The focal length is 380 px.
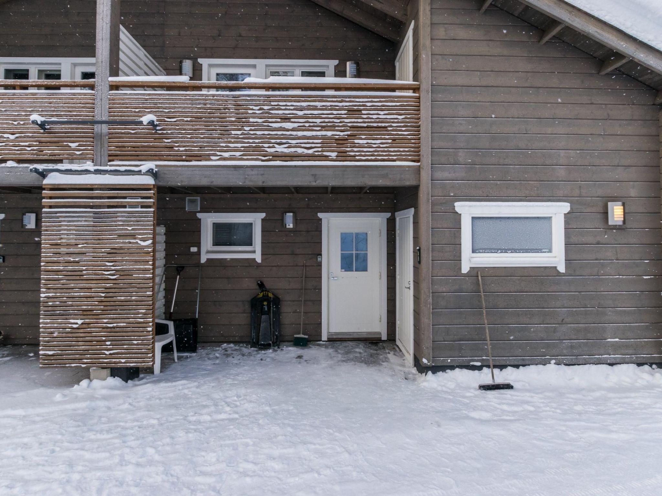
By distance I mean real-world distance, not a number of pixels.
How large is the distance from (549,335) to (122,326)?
16.5 ft

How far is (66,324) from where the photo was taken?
4246 mm

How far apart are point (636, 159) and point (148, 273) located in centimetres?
602

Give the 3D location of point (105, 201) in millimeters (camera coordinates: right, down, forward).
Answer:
(-2543, -531, 4312)

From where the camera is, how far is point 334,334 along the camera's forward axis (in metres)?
6.29

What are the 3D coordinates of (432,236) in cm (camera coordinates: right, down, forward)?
(122, -13, 461)

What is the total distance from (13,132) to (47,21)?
2865mm

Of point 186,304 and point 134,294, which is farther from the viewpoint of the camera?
point 186,304

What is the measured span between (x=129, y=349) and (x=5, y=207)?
373cm

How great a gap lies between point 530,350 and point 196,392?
3.92m

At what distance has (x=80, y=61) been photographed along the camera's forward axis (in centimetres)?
600

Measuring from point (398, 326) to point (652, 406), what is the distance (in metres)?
3.14

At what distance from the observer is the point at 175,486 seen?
2.58m

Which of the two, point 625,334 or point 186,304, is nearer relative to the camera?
point 625,334

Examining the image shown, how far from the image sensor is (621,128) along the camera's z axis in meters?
4.70

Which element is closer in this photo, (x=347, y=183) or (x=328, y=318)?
(x=347, y=183)

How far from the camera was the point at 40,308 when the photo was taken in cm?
471

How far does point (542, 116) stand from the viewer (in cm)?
466

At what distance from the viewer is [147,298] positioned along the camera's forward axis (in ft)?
14.3

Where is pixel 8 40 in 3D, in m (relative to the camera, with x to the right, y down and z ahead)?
(-5.07, -3.26, 6.00)

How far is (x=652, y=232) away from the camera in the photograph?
470 centimetres
